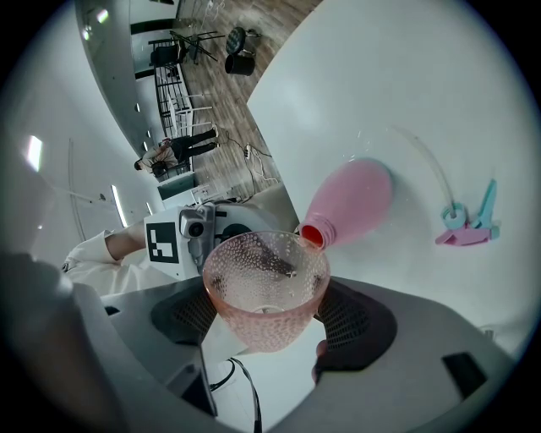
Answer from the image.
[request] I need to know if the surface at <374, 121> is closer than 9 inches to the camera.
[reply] Yep.
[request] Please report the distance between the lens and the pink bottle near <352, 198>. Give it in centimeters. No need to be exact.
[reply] Roughly 10 centimeters.
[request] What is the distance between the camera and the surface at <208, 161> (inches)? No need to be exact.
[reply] Roughly 111 inches.
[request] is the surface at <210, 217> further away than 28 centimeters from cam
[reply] Nope.
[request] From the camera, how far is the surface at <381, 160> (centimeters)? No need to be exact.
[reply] Roughly 14 centimeters.
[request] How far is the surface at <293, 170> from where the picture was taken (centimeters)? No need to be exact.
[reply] Roughly 28 centimeters.
